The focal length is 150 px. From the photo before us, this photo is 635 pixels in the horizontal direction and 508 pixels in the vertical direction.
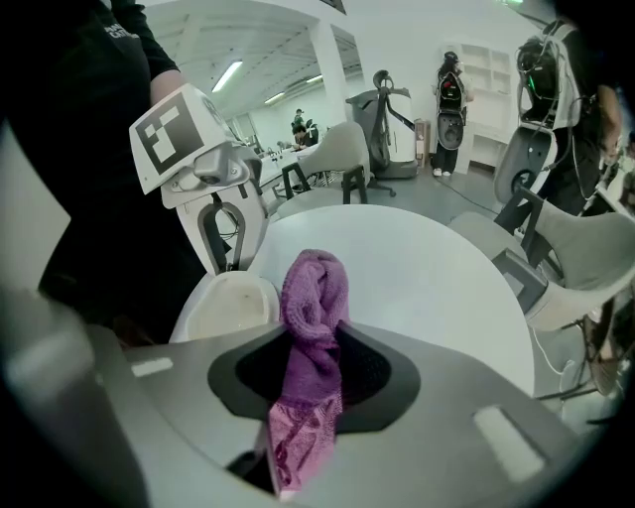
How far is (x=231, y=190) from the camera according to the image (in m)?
0.14

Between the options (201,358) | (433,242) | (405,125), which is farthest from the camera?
(405,125)

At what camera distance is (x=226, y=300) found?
5.93 inches

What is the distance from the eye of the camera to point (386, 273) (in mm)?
180

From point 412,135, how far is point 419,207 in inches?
39.64

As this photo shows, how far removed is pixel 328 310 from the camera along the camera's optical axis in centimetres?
9.7

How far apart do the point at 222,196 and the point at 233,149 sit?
0.165ft

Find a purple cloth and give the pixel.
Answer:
(312,337)

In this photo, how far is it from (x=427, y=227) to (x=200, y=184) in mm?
293

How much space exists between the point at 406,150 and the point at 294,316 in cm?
221.1

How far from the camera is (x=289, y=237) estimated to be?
0.28 meters

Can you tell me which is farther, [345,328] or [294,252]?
[294,252]

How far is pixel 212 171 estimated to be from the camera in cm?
10.4

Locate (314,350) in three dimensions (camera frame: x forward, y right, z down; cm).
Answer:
(8.8, -0.1, 6.7)

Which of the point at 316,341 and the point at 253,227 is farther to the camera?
the point at 253,227

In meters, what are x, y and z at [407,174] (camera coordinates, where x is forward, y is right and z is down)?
(1.635, 1.168, -0.970)

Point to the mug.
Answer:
(229, 304)

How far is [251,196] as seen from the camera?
14.5cm

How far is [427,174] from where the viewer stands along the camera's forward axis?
1706 mm
